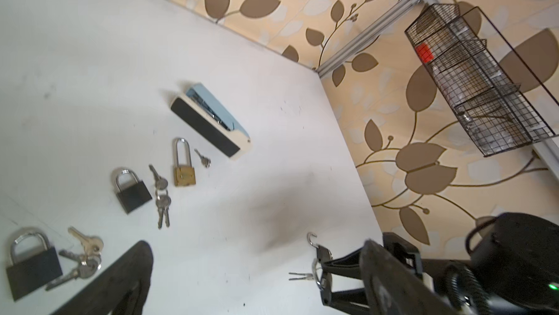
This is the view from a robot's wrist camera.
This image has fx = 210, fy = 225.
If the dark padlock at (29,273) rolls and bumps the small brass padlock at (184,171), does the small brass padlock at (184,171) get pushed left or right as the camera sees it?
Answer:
Right
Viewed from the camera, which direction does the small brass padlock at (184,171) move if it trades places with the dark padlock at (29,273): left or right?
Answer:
Left
